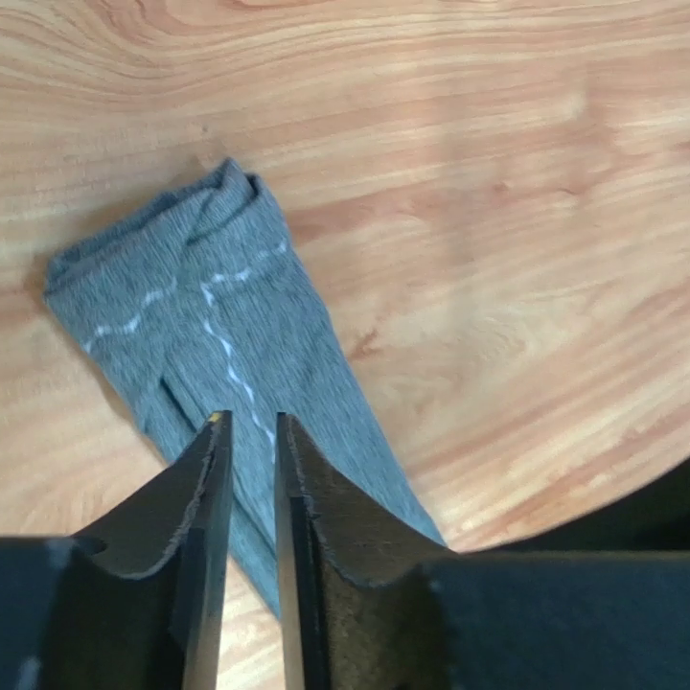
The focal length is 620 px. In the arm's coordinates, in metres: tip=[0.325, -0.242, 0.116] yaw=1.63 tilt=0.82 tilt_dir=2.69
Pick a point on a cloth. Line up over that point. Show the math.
Cloth: at (182, 298)
Spot straight below the gripper: (141, 361)
Offset right in the picture ~ 0.015 m
Offset up in the picture ~ 0.023 m
Picture right, in the arm's axes = (cos(yaw), sin(yaw)) = (cos(1.63), sin(1.63)) = (-0.059, 0.998)
Picture up, in the arm's axes = (-sin(yaw), cos(yaw)) = (-0.998, -0.059)
Move = offset right * picture right + offset up * picture up = 0.015 * (-0.059, 0.998) + 0.023 * (-0.998, -0.059) = (-0.024, 0.014) m
New position = tip + move = (0.325, -0.242) + (-0.024, 0.014) = (0.301, -0.228) m
Distance to move = sqrt((-0.024)**2 + 0.014**2) = 0.028 m
Lined up already (within 0.02 m)? 0.028 >= 0.02, so no
